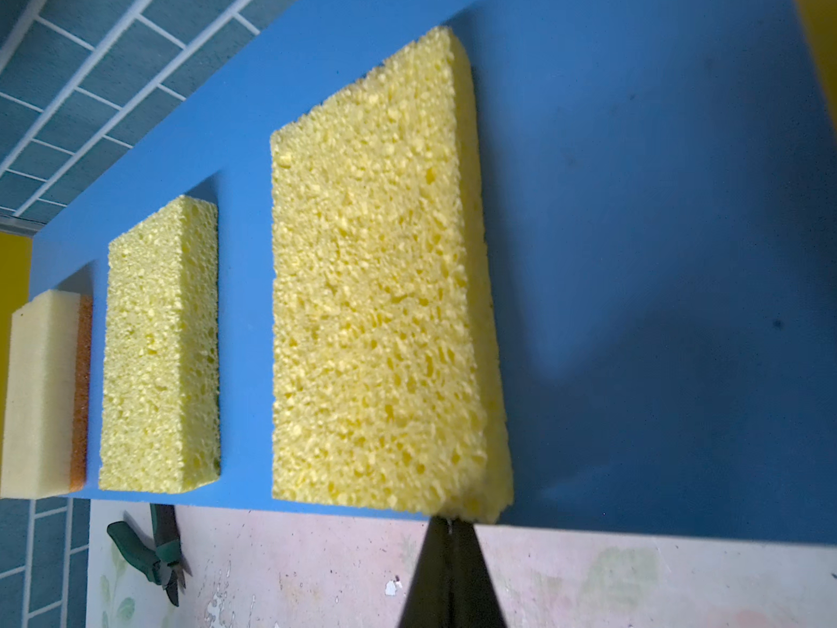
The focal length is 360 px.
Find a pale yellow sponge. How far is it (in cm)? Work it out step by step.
Position in the image: (389, 409)
Opposite edges: (390, 57), (392, 508)
Span in the image = sqrt((392 - 390)^2 + (508 - 57)^2) = 451 px
Real span ≈ 11.8 cm
Depth = focal length * real span / span in the image = 360 * 11.8 / 451 = 9.4 cm
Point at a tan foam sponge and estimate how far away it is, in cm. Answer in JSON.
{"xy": [48, 355], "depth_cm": 21.8}
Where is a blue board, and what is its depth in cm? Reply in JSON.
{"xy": [711, 405], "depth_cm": 7.6}
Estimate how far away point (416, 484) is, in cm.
8.9
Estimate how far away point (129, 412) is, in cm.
17.1
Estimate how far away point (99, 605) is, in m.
0.510
